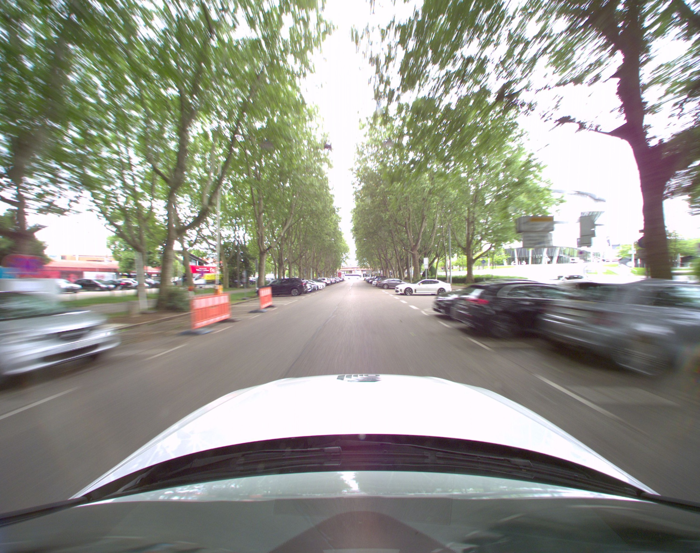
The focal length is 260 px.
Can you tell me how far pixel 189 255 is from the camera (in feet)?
92.3

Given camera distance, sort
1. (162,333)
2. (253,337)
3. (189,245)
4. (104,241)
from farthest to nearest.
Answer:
1. (104,241)
2. (189,245)
3. (162,333)
4. (253,337)

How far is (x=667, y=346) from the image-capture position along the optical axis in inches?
165

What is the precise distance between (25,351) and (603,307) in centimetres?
936

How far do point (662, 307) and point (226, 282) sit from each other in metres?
37.6

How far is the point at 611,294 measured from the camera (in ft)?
14.8

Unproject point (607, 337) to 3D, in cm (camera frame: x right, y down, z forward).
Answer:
(408, 99, 423)

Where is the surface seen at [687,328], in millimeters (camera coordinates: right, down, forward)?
(5220, 832, 4112)

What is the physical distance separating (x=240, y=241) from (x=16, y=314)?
42.6 metres

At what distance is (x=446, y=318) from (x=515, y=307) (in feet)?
10.5

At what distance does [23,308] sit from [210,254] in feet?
123

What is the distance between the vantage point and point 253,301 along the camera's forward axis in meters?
20.1

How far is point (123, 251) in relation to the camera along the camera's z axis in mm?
42960

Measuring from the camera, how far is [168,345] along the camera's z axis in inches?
255

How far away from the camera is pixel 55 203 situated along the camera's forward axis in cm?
1783

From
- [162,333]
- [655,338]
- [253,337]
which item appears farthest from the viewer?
[162,333]

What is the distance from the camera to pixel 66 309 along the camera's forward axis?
531 cm

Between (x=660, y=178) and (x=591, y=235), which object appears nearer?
(x=660, y=178)

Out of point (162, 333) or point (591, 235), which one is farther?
point (591, 235)

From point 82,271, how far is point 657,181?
60.3 meters

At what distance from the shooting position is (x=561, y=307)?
4.99 metres

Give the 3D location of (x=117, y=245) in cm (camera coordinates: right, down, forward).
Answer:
(-3828, -471, 4225)

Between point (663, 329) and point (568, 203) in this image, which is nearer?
point (663, 329)
